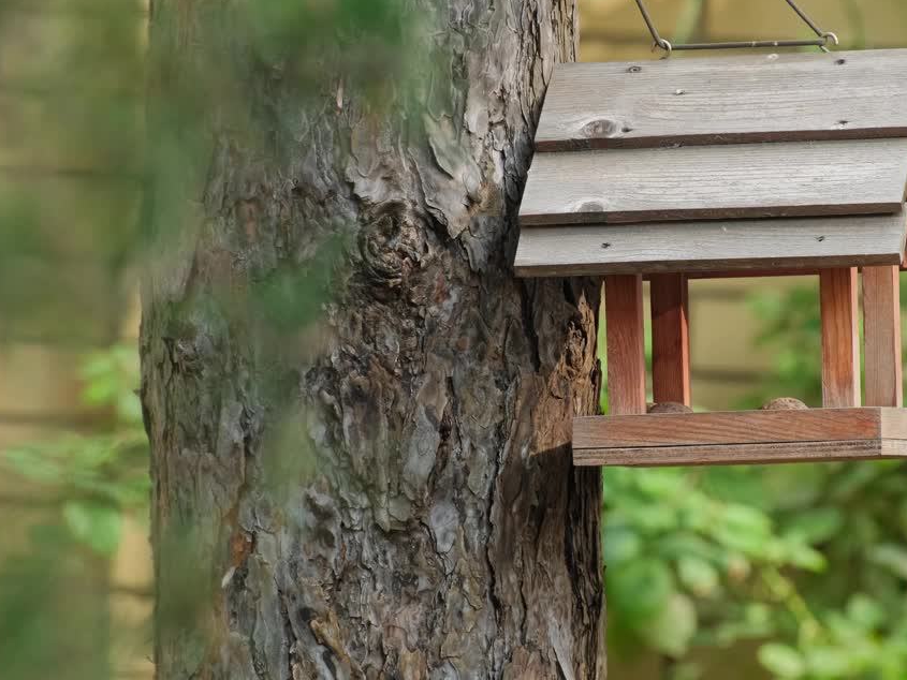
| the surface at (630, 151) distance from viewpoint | 56.4 inches |
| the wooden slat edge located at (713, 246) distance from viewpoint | 54.3 inches |
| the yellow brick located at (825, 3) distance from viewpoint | 100.6 inches |
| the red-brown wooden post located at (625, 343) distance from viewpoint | 56.7 inches |
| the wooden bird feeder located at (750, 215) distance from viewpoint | 54.6 inches |
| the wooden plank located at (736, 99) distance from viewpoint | 56.9 inches |
